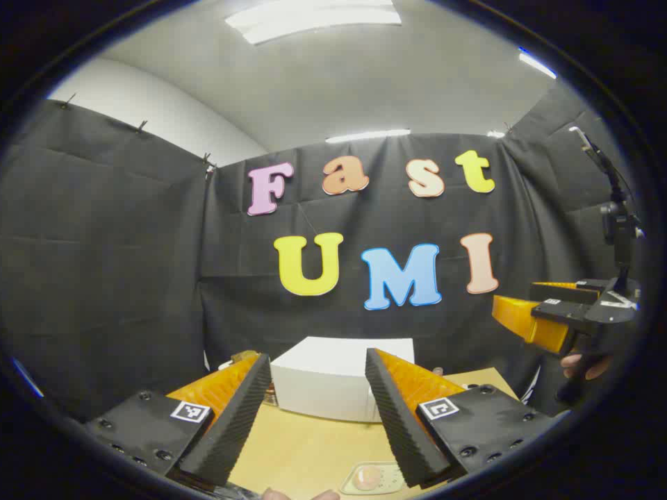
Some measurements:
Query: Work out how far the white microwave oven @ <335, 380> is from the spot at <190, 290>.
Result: ~96.5 cm
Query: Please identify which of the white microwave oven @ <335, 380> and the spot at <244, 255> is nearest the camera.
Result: the white microwave oven @ <335, 380>
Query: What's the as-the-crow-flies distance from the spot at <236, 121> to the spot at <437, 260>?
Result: ~265.7 cm
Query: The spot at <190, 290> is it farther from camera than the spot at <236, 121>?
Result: no
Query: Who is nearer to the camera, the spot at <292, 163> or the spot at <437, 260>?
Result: the spot at <437, 260>
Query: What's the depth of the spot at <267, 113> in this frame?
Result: ~199.0 cm
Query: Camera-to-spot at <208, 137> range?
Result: ~170.7 cm
